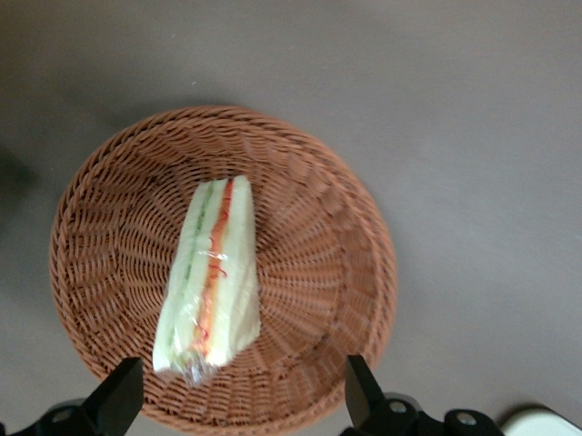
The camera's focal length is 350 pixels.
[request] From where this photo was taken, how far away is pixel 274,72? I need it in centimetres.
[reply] approximately 30.6 centimetres
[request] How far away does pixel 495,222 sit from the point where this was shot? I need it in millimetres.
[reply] approximately 315 millimetres
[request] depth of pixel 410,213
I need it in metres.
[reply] approximately 0.320 metres
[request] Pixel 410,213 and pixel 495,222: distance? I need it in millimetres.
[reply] approximately 76 millimetres
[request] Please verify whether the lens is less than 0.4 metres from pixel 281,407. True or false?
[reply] true
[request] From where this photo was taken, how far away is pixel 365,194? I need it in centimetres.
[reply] approximately 26.4 centimetres
